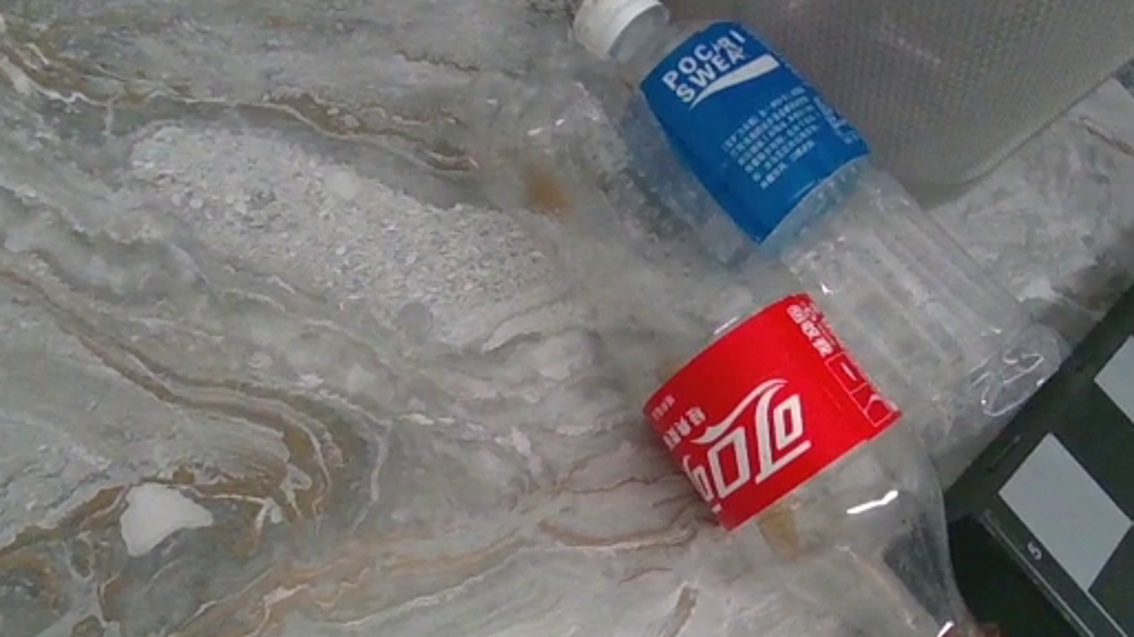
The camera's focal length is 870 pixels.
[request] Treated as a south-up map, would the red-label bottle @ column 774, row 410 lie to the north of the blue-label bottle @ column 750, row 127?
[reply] yes
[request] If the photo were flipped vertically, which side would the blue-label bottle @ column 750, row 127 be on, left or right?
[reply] right
